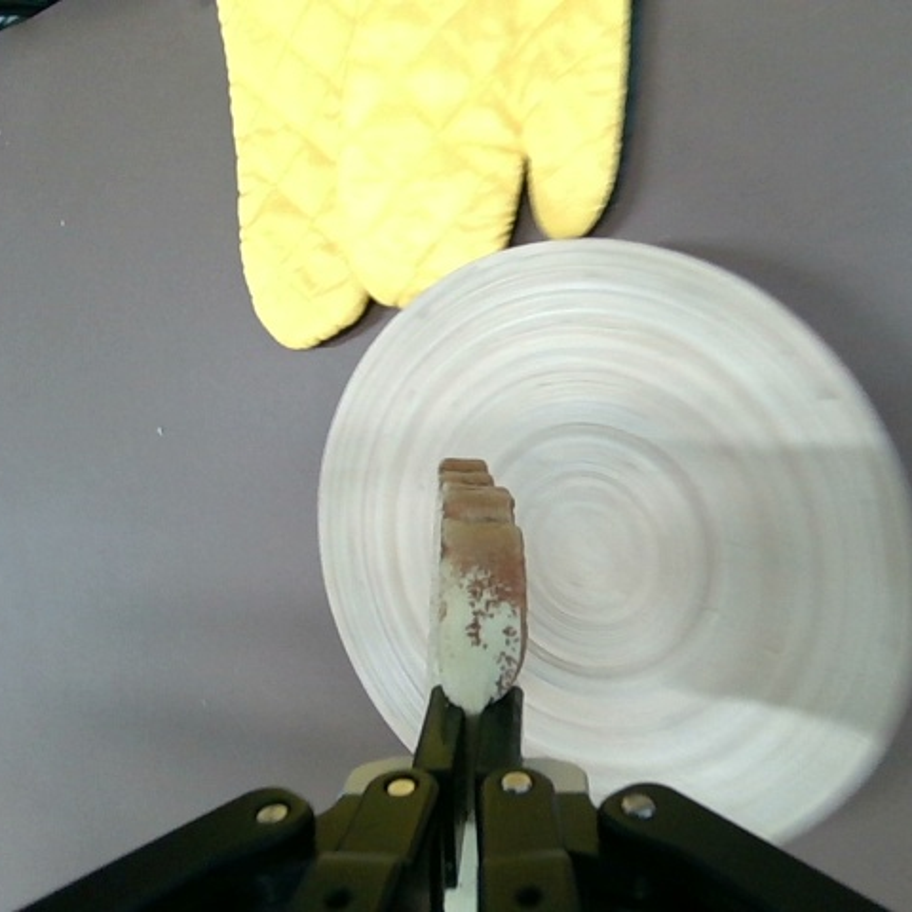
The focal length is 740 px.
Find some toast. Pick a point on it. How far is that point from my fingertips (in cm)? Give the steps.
Where the fingertips would meet: pixel (476, 726), depth ≈ 16.4 cm
Toast: pixel (481, 605), depth ≈ 14.7 cm
Forward = object depth − fingertip depth = 14.7 − 16.4 = -1.7 cm
Right of the fingertips ≈ 0.2 cm
Down from the fingertips ≈ -3.0 cm
Total distance = √(forward² + right² + down²) = √((-1.7)² + 0.2² + (-3.0)²) = 3.5 cm
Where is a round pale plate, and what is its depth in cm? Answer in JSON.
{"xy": [711, 570], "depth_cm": 33.6}
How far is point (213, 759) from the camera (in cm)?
55.4
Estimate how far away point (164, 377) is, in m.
0.515
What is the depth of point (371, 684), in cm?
40.8
